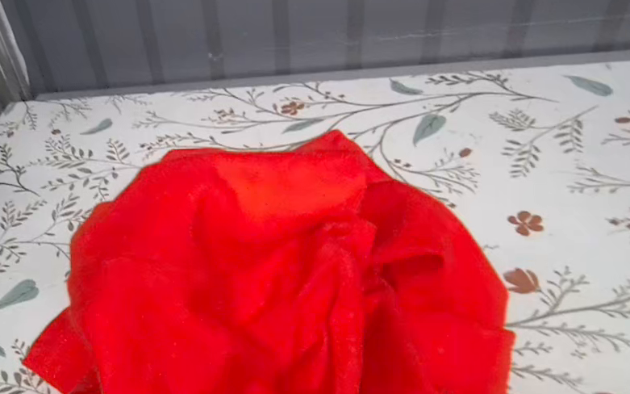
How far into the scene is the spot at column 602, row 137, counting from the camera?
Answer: I'd estimate 381 millimetres.
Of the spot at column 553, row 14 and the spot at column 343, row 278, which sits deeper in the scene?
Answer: The more distant is the spot at column 553, row 14.
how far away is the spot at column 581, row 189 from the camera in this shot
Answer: Its depth is about 349 millimetres.
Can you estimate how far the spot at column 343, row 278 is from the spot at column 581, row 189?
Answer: Somewhere around 192 millimetres.
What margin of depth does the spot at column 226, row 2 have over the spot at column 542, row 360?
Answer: Depth difference is 197 millimetres.
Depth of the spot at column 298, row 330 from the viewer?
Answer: Approximately 209 millimetres.
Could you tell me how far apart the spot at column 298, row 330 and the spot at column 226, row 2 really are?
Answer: My estimate is 328 millimetres.
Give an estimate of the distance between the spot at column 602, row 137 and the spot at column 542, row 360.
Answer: approx 158 millimetres
